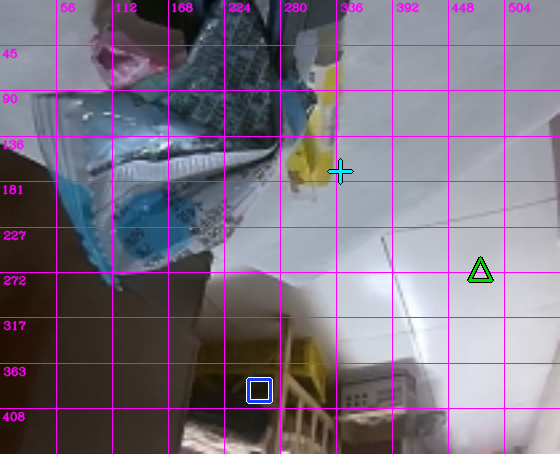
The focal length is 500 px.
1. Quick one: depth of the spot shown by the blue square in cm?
155.7cm
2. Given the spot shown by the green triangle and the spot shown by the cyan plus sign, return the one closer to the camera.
the spot shown by the cyan plus sign
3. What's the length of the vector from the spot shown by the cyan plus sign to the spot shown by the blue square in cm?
126.3cm
